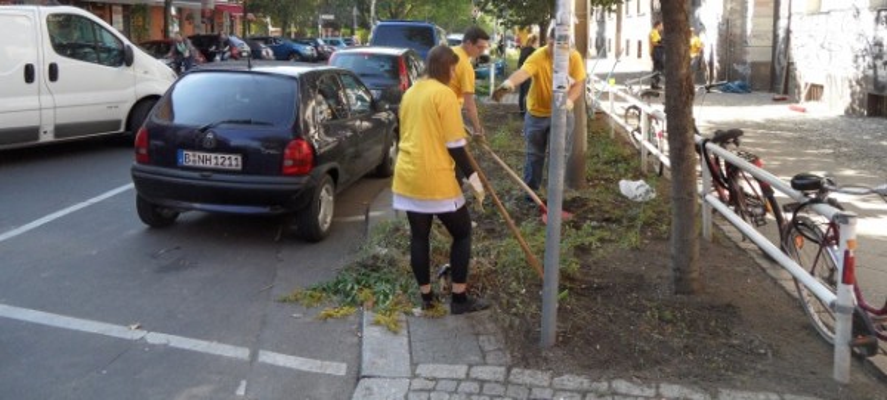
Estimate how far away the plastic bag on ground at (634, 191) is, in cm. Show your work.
Endpoints: (619, 190), (655, 191)
True size ≈ 34.6 cm
Size in the image = √((655 − 619)² + (191 − 190)²) = 36 px
Focal length ≈ 840 px
Distance from the camera = focal length × true size ÷ size in the image = 840 × 34.6 ÷ 36 = 807.3 cm
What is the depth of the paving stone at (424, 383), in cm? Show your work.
Endpoints: (410, 384), (436, 384)
True size ≈ 12.7 cm
Size in the image = 436 − 410 = 26 px
Distance from the camera = focal length × true size ÷ size in the image = 840 × 12.7 ÷ 26 = 410.3 cm
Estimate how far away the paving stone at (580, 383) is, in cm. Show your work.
Endpoints: (552, 380), (608, 385)
True size ≈ 27.5 cm
Size in the image = √((608 − 552)² + (385 − 380)²) = 56 px
Distance from the camera = focal length × true size ÷ size in the image = 840 × 27.5 ÷ 56 = 412.5 cm
